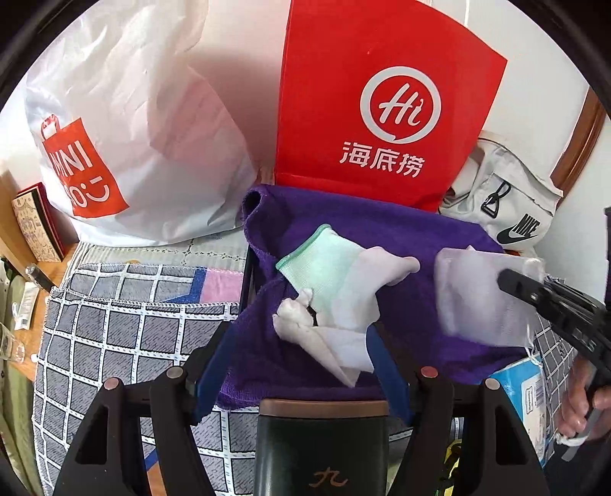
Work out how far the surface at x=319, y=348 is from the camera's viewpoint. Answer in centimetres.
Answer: 17.0 centimetres
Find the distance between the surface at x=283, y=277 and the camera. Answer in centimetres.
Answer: 20.6 centimetres
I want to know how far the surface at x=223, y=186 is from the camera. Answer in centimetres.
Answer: 20.4 centimetres
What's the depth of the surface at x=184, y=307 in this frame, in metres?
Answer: 0.193 metres
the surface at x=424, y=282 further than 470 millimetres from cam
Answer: nope
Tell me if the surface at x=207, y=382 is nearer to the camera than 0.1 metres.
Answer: yep
